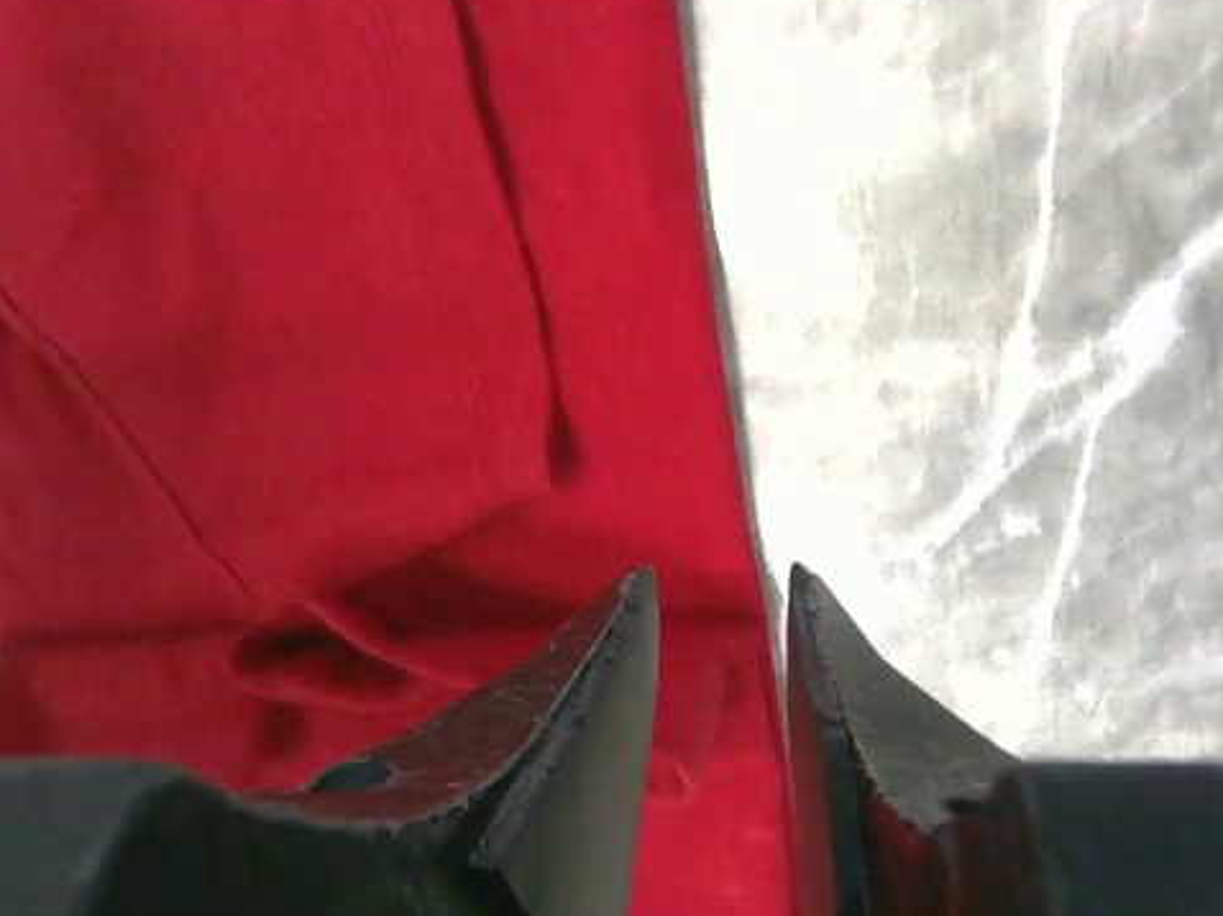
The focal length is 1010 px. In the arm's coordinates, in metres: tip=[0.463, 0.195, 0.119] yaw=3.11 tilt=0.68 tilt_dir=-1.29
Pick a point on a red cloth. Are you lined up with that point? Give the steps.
Red cloth: at (321, 367)
Where the gripper would land if it went straight down: (839, 451)
Offset right in the picture ≈ -0.136 m
Offset up in the picture ≈ 0.019 m
Picture right, in the arm's axes = (cos(yaw), sin(yaw)) = (cos(3.11), sin(3.11)) = (-1.000, 0.032)
Picture up, in the arm's axes = (-sin(yaw), cos(yaw)) = (-0.032, -1.000)
Move = offset right × picture right + offset up × picture up = -0.136 × (-1.000, 0.032) + 0.019 × (-0.032, -1.000) = (0.135, -0.023) m
New position = tip + move = (0.463, 0.195) + (0.135, -0.023) = (0.598, 0.172) m
Length of the move = √(0.135² + (-0.023)²) = 0.137 m
Lined up (within 0.02 m)? 0.137 ≥ 0.02, so no
